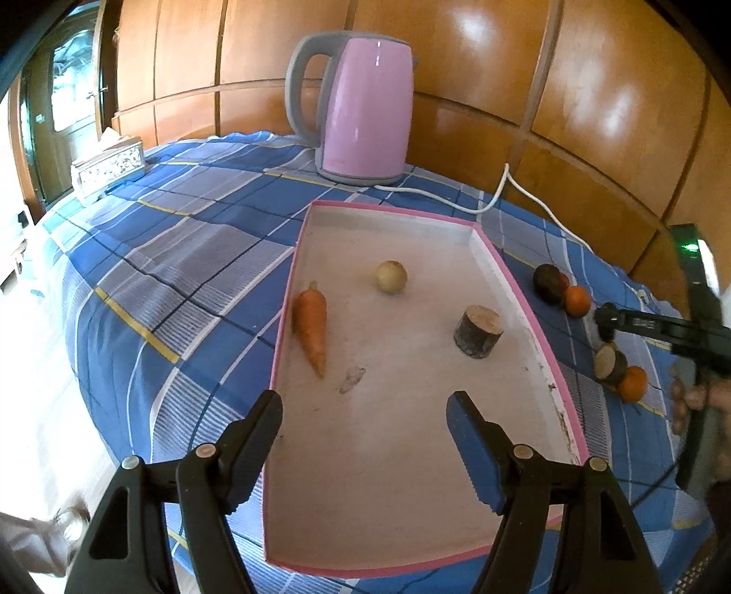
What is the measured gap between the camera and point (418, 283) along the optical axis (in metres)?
0.249

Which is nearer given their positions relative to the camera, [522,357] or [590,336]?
[522,357]

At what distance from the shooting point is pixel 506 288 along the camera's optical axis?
23.6 centimetres

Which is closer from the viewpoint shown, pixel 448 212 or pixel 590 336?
pixel 590 336

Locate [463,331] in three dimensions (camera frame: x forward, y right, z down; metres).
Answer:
(0.198, 0.074, 0.010)

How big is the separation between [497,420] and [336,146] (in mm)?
392

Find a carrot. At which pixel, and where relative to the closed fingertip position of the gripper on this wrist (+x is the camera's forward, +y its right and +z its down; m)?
(312, 327), offset (0.051, -0.033, -0.029)

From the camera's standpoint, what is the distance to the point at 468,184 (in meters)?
0.500

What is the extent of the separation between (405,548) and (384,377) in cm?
10.9

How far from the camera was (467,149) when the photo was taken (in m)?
0.453

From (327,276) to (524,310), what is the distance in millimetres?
172

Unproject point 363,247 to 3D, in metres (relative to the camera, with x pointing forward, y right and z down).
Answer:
(0.275, 0.000, -0.070)

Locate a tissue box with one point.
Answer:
(108,167)

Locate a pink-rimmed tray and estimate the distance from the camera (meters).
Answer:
(512, 287), 0.228 meters

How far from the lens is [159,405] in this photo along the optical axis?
0.146m

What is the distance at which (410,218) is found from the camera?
292 mm

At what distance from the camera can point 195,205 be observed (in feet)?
1.041

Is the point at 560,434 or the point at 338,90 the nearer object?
the point at 560,434

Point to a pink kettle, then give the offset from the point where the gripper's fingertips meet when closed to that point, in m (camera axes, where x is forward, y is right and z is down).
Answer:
(361, 105), offset (0.175, -0.002, -0.327)

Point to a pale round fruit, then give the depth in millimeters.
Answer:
(392, 275), 222 millimeters

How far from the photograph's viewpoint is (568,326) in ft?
0.860

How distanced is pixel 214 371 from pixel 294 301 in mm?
73
